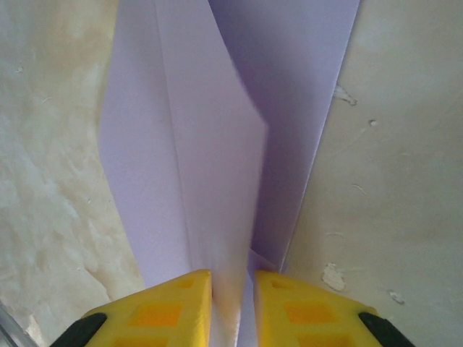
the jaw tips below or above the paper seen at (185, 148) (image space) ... Below.
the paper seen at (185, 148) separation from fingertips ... 5.1 cm.
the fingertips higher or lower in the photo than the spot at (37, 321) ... Higher.
